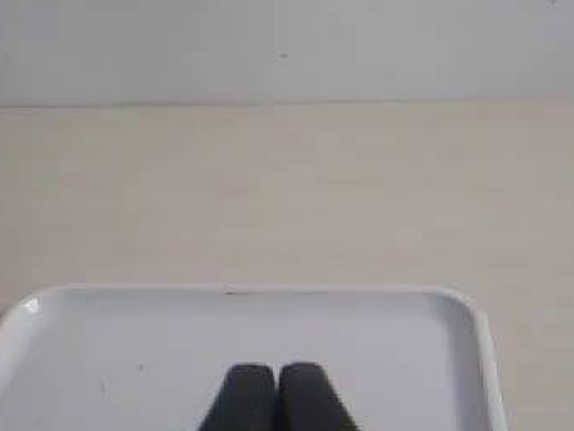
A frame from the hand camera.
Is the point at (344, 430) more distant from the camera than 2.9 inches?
yes
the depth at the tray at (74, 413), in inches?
15.7
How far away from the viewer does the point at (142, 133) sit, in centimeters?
66.3
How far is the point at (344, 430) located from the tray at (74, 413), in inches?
12.9
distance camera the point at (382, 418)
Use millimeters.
383
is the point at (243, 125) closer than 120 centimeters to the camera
yes
